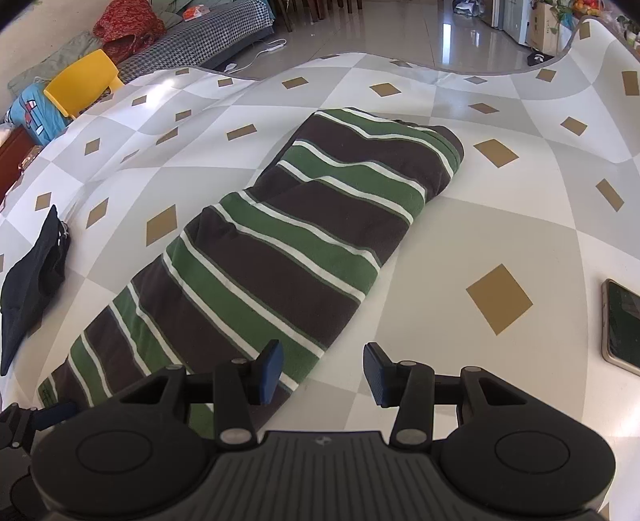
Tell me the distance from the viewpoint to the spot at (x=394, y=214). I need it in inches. about 9.3 in
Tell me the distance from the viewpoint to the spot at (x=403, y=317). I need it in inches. about 8.2 in
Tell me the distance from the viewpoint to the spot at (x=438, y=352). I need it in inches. about 7.4 in
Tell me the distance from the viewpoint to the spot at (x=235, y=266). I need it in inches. about 9.3 in
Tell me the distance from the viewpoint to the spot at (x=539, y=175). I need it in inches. about 10.2 in
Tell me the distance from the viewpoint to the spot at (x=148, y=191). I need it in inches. about 14.0 in
